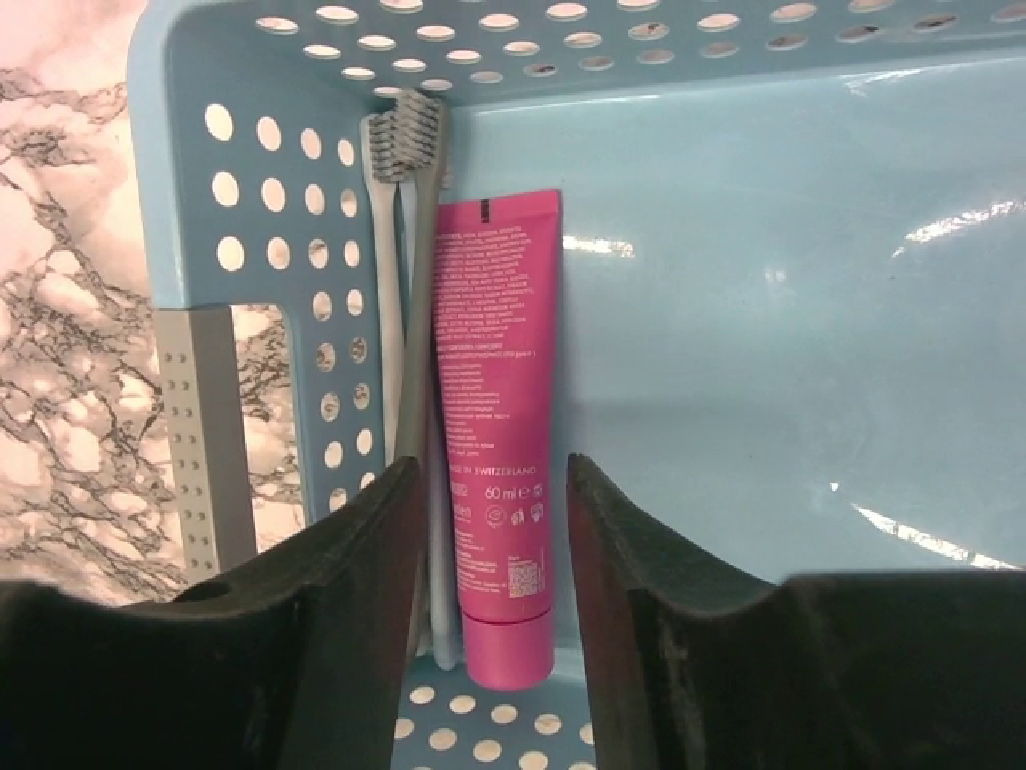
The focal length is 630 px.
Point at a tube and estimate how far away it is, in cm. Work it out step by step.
Location: (497, 271)
Edges: (491, 688), (498, 198)
Size in the image = √((498 - 491)² + (688 - 198)²) = 490 px
Physical size ≈ 15.1 cm
Depth = focal length × physical size / size in the image = 630 × 15.1 / 490 = 19.4 cm
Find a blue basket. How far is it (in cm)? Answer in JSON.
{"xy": [789, 177], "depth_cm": 16.8}
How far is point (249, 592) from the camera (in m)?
0.073
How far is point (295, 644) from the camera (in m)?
0.067
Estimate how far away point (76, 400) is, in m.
0.271
